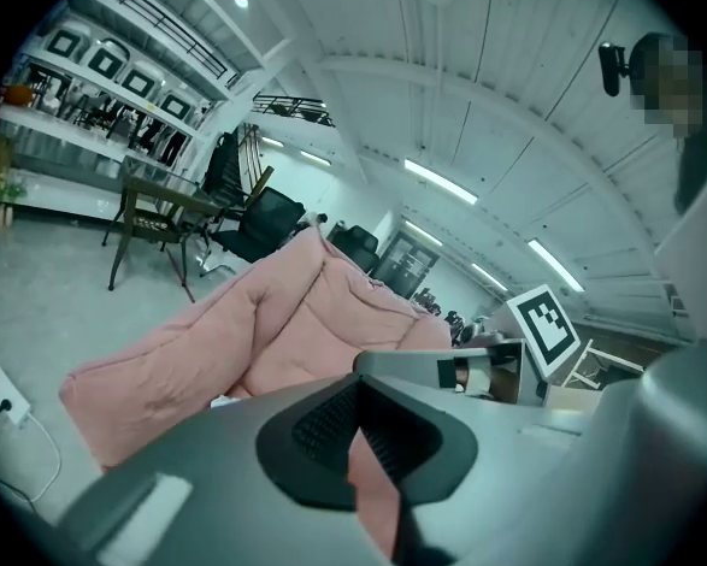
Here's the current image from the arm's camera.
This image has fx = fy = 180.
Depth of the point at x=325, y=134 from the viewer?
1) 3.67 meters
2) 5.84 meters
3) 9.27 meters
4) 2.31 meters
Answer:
1
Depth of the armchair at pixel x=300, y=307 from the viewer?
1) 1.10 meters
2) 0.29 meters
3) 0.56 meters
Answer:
3
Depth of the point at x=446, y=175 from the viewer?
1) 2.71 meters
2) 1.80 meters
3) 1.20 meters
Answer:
1
